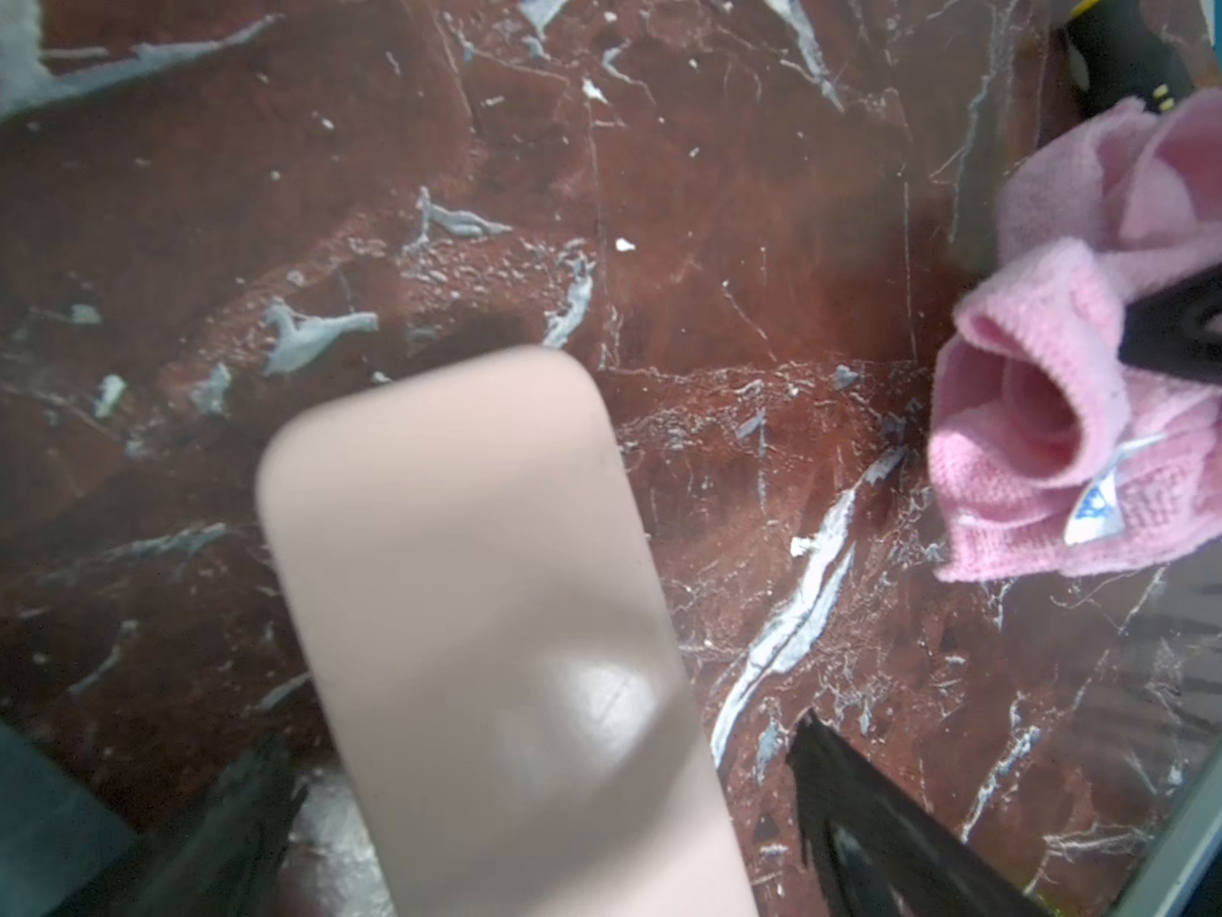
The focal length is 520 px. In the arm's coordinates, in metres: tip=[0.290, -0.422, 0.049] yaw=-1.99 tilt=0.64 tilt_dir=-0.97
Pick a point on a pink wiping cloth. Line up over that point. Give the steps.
Pink wiping cloth: at (1132, 202)
Where the gripper would land: (536, 738)
Offset right in the picture ≈ 0.163 m
Offset up in the picture ≈ 0.116 m
Picture right, in the arm's axes = (cos(yaw), sin(yaw)) = (cos(-1.99), sin(-1.99)) = (-0.407, -0.913)
Picture up, in the arm's axes = (-sin(yaw), cos(yaw)) = (0.913, -0.407)
Move = offset right * picture right + offset up * picture up = 0.163 * (-0.407, -0.913) + 0.116 * (0.913, -0.407) = (0.040, -0.196) m
Goal = tip + move = (0.290, -0.422) + (0.040, -0.196) = (0.330, -0.618) m
Distance to move = sqrt(0.040^2 + (-0.196)^2) = 0.200 m
Already lined up (within 0.02 m)? 0.200 >= 0.02, so no
